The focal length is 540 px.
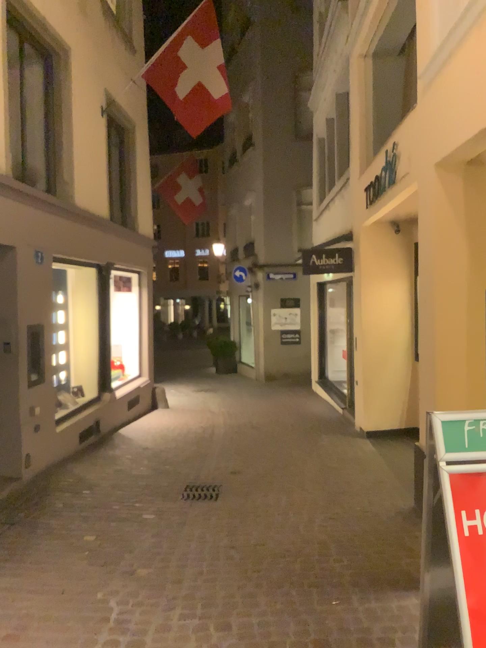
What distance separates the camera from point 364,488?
4.95 meters

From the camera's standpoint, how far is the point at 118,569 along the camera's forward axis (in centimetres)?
349

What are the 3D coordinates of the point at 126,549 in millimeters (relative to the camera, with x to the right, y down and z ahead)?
(-805, 1622, 3795)

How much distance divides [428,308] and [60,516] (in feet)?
11.1

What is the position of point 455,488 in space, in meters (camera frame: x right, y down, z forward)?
(0.80, 0.64, 2.03)

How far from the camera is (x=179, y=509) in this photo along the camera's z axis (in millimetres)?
4605

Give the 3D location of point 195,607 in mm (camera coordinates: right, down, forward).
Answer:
(-263, 1624, 3039)

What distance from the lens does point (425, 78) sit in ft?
13.5

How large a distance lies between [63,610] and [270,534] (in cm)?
157

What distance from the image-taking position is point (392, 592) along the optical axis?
3104 millimetres

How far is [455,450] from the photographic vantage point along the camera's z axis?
2041 millimetres

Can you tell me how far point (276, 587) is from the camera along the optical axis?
10.6ft

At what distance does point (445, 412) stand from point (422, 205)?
2.48 m

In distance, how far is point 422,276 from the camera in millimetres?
4246

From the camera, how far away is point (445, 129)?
141 inches
